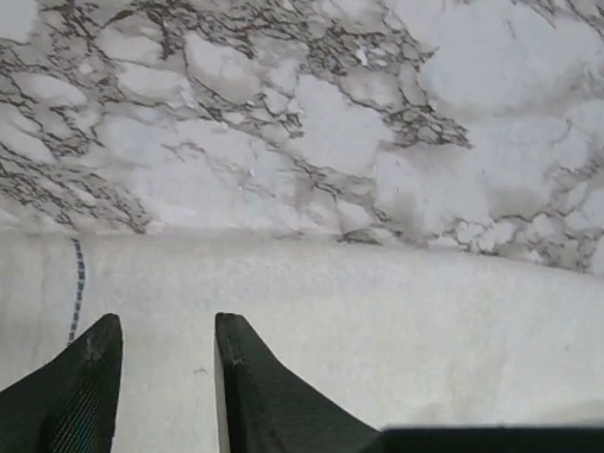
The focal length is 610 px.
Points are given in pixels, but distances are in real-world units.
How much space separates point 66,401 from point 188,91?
0.182 metres

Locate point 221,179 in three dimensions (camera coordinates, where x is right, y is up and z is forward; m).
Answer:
(-0.035, 0.020, 0.255)

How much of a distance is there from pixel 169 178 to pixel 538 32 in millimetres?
280

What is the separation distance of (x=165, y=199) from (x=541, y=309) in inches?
10.36

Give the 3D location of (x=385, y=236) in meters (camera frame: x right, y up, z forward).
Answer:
(0.040, -0.006, 0.318)

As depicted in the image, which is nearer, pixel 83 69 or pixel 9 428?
pixel 9 428

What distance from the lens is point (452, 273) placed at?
34.2 centimetres

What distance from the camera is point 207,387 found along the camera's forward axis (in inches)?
9.69

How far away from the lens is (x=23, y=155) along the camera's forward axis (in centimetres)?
20.2

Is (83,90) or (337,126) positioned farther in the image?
(337,126)

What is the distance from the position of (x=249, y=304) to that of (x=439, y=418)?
13.5 centimetres

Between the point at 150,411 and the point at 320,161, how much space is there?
13.8cm

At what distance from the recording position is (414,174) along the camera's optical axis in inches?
13.08

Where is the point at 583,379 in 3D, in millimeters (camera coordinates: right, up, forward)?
(182, -101, 430)

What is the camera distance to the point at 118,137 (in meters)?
0.226

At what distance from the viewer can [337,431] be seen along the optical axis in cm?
7.8

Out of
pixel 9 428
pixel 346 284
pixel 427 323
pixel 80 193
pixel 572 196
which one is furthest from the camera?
pixel 572 196

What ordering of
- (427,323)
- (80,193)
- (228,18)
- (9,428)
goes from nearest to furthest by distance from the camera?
(9,428)
(80,193)
(228,18)
(427,323)

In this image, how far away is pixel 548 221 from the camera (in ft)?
1.345

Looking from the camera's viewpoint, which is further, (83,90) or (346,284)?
(346,284)

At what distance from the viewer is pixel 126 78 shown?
22.9cm

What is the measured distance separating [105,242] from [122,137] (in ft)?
0.135

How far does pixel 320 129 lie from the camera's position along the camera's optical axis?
0.959 ft
